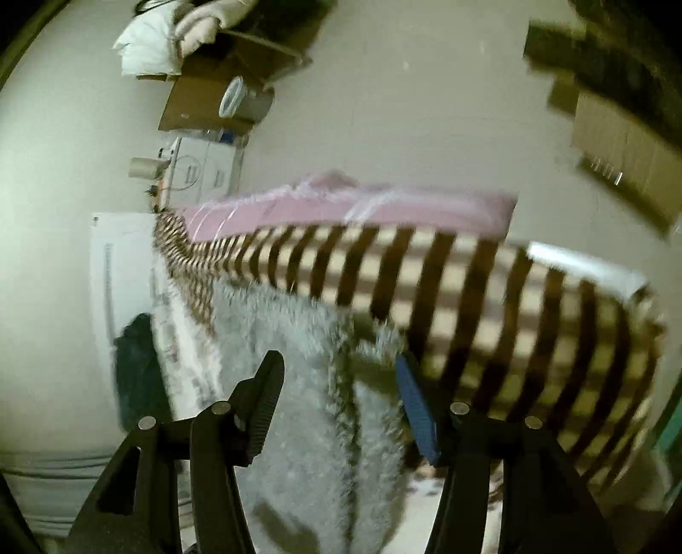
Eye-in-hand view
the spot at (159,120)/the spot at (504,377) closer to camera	the spot at (504,377)
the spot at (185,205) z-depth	49 inches
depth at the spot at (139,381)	43 inches
